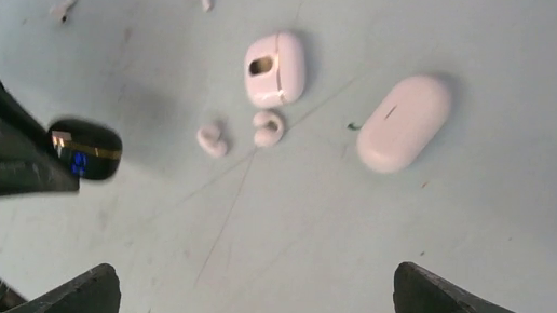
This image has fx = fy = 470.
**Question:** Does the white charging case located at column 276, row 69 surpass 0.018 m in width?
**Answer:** yes

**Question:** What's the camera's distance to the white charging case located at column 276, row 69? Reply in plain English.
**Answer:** That's 0.330 m.

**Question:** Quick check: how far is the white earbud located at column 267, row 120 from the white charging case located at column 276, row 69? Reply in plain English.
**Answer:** That's roughly 0.037 m.

